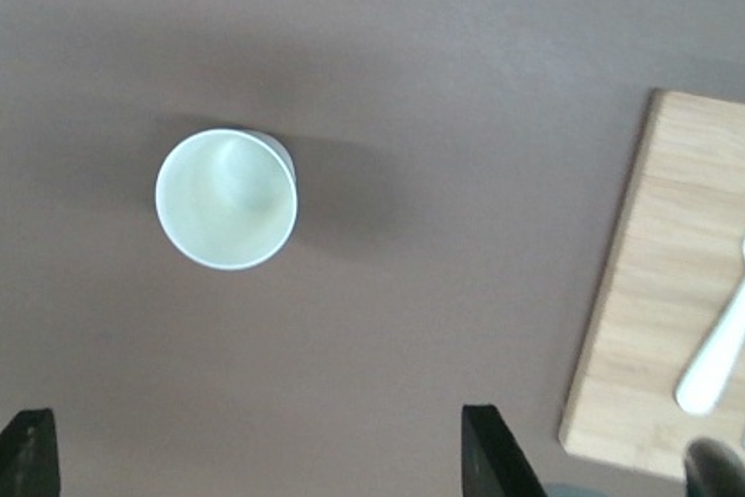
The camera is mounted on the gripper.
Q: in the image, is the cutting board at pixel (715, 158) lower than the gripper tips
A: No
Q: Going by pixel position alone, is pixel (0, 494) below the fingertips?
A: Yes
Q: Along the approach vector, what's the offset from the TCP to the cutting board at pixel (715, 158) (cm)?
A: 24.1 centimetres
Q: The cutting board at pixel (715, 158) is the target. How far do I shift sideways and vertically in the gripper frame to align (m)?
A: Right: 0.255 metres and up: 0.036 metres
